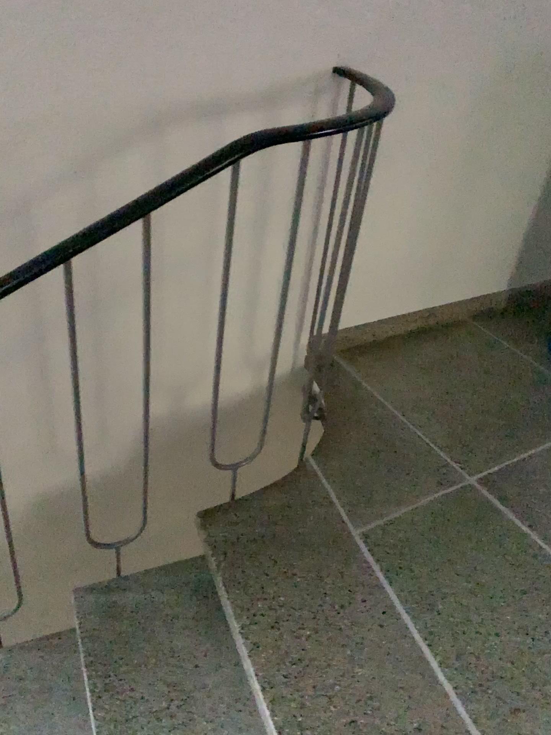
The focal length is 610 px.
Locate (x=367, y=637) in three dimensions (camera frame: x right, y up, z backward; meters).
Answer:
(0.19, -0.58, -1.28)

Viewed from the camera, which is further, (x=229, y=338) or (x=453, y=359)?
(x=453, y=359)

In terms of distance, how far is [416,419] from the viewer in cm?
191

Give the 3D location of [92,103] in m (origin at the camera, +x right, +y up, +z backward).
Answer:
(-0.40, 0.55, -1.32)

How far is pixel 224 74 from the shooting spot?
4.75 feet

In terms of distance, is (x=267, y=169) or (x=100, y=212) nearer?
(x=100, y=212)

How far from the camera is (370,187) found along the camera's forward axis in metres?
1.88

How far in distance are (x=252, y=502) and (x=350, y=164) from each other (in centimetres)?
97

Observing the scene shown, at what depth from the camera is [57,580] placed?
210 centimetres

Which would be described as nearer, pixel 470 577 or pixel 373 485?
pixel 470 577

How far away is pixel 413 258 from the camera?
2168 mm

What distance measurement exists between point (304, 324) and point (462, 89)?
2.84 ft

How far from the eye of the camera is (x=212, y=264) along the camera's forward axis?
5.64ft

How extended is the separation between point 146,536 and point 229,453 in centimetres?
40

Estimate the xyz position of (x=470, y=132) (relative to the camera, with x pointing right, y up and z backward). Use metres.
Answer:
(0.63, 0.74, -1.98)

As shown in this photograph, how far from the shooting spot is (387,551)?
149cm

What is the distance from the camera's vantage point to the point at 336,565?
56.3 inches

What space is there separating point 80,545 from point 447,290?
5.38 ft

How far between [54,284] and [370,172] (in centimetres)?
96

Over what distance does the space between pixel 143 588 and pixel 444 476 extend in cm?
86

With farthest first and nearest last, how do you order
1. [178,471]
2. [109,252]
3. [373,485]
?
1. [178,471]
2. [373,485]
3. [109,252]

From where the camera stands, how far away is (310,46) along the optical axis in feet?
4.99

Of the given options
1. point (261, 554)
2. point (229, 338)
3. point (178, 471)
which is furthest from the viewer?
point (178, 471)
